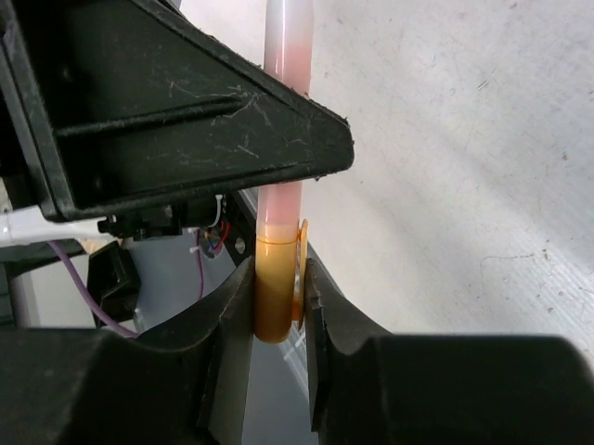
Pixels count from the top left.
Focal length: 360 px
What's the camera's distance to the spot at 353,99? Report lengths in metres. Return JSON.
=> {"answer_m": 0.309}
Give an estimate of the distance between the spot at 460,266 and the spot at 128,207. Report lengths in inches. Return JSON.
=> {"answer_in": 8.9}
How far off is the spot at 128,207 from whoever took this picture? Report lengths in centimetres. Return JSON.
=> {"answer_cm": 10.2}
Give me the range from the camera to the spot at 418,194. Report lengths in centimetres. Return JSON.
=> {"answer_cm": 27.4}
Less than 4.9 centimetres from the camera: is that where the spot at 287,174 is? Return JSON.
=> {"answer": false}
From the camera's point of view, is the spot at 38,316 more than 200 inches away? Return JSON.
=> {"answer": false}
